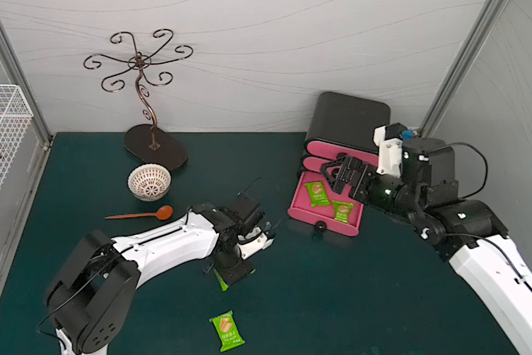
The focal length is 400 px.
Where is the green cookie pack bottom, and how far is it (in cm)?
(225, 326), 85.6 cm
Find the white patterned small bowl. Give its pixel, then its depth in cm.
(148, 183), 110.4 cm
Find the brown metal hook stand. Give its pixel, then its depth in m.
(154, 144), 1.191 m
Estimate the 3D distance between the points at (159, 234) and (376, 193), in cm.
35.5
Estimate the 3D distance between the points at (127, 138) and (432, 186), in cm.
88.4
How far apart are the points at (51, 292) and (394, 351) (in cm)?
70.0
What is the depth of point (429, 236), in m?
0.533
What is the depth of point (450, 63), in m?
1.097
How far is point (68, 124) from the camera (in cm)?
124.4
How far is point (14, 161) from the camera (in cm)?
75.6
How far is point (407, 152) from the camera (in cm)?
57.1
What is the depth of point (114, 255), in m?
0.519
